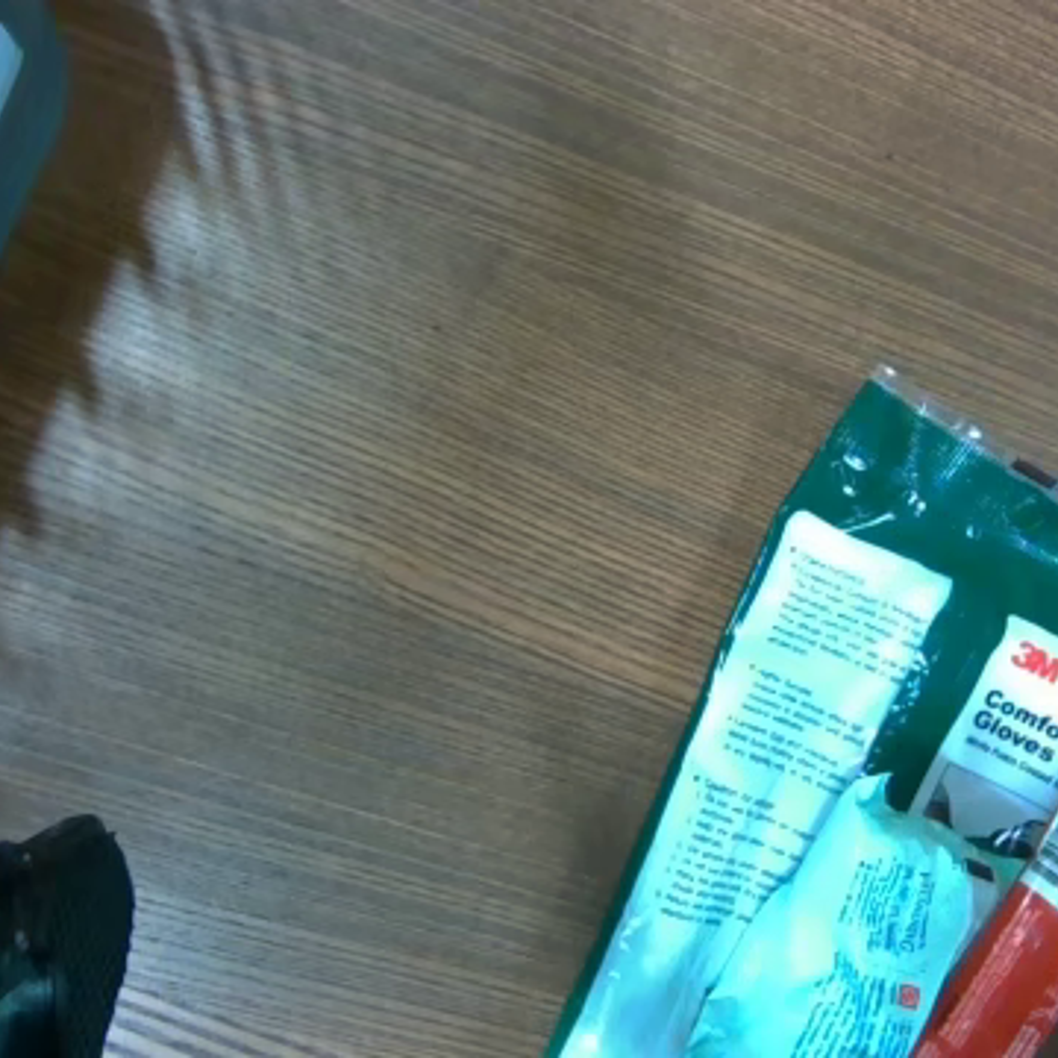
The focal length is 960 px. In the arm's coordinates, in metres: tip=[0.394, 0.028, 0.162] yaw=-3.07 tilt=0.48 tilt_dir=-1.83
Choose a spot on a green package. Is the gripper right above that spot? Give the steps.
Green package: pixel (956, 636)
Going straight down, the gripper lands at: (564, 650)
Gap right in the image ≈ 0.110 m
Gap up in the image ≈ 0.004 m
Image right, in the arm's axes = (cos(yaw), sin(yaw)) = (cos(-3.07), sin(-3.07)) = (-0.997, -0.072)
Image up, in the arm's axes = (-sin(yaw), cos(yaw)) = (0.072, -0.997)
Move = gap right × image right + gap up × image up = 0.110 × (-0.997, -0.072) + 0.004 × (0.072, -0.997) = (-0.109, -0.012) m
Target = tip + move = (0.394, 0.028) + (-0.109, -0.012) = (0.285, 0.016) m
Distance to move = √((-0.109)² + (-0.012)²) = 0.110 m
Lined up (within 0.02 m)? 0.110 ≥ 0.02, so no
